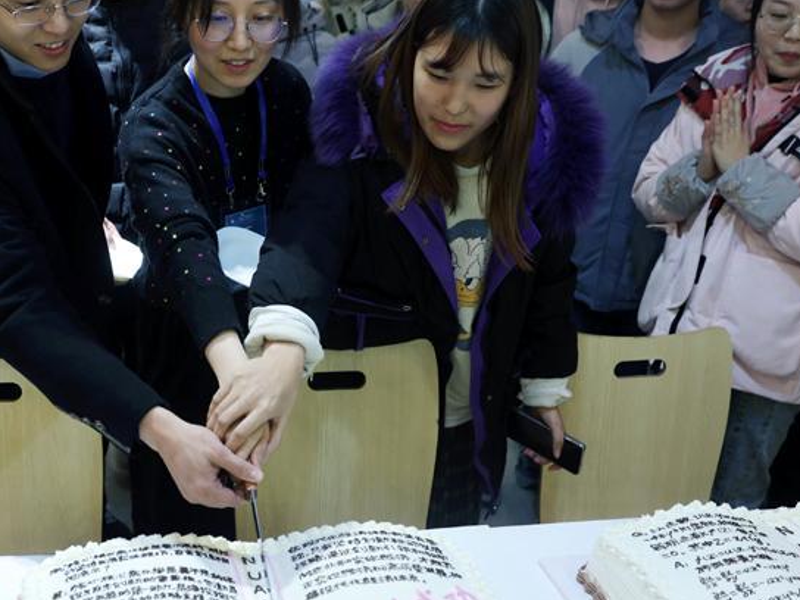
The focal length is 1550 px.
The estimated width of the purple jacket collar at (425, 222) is 1.2 ft.
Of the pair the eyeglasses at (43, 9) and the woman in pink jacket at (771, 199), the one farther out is the woman in pink jacket.
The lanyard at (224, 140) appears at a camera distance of 6.6 ft.
